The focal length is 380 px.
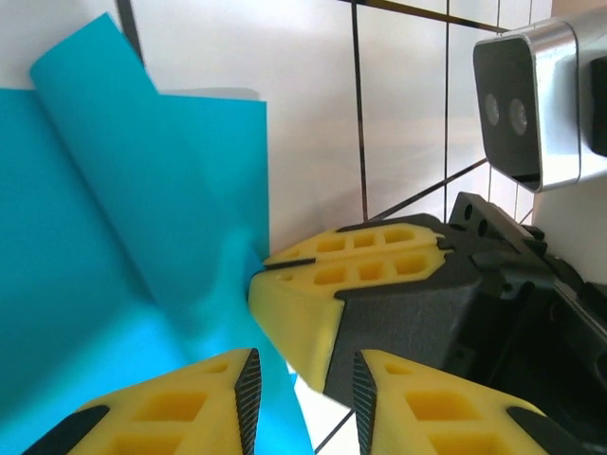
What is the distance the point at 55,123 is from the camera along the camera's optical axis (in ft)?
0.273

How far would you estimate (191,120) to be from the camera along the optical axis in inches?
4.19

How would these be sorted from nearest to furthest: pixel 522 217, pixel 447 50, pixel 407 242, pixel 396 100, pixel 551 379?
1. pixel 551 379
2. pixel 407 242
3. pixel 396 100
4. pixel 447 50
5. pixel 522 217

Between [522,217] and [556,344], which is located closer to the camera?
[556,344]

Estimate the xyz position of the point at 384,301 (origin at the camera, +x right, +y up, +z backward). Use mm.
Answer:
(22, -19, -101)

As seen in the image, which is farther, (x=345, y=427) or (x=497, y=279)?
(x=345, y=427)

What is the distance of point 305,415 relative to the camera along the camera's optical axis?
0.172m

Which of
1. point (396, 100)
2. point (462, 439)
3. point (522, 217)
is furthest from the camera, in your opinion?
point (522, 217)

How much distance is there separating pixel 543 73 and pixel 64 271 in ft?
0.401

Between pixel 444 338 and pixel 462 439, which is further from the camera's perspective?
pixel 444 338

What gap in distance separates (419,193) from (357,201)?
6.8 cm

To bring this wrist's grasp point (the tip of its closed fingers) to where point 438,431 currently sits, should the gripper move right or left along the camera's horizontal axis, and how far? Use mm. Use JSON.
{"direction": "right", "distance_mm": 19}

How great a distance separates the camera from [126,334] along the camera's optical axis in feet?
0.336

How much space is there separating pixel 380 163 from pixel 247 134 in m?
0.088

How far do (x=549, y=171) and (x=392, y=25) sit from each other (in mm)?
120

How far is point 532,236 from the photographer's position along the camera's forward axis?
12.9cm

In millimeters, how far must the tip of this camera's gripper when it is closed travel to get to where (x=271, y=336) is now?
33

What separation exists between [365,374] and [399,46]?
0.168m

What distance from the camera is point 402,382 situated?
0.071m

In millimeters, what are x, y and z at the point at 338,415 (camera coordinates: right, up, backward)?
(19, -96, -193)

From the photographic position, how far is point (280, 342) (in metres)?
0.121

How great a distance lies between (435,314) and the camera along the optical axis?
101 mm

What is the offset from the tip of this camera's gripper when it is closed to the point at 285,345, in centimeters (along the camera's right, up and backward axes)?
(-0.7, -0.3, -2.6)

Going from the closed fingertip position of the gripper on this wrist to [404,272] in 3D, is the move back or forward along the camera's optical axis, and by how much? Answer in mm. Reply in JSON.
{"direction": "forward", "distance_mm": 23}

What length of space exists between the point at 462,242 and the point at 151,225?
0.309 ft

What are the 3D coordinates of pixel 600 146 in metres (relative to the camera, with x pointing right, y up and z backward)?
(0.070, 0.019, -0.087)

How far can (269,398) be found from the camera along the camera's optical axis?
0.147 metres
